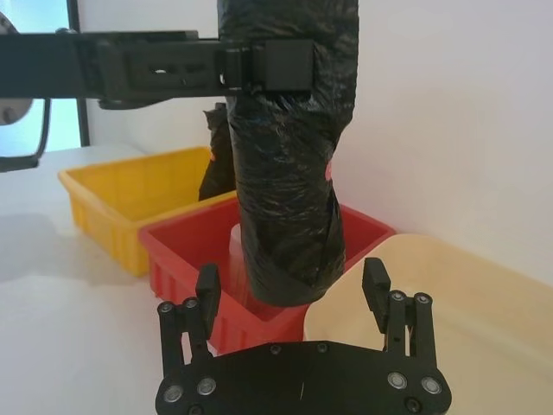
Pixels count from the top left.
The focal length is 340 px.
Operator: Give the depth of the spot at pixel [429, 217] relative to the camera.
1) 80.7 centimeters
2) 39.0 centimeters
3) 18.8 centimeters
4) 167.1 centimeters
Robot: 2)
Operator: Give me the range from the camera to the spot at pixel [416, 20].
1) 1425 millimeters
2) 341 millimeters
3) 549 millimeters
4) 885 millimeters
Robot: 2)
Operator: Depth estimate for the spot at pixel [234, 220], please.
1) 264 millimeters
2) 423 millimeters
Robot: 2)
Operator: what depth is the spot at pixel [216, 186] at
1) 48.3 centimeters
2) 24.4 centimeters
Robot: 1)
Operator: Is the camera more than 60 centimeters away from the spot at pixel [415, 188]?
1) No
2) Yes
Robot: 1)
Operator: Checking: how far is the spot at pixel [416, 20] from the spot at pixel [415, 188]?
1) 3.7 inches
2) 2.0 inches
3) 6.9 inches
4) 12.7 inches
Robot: 3)
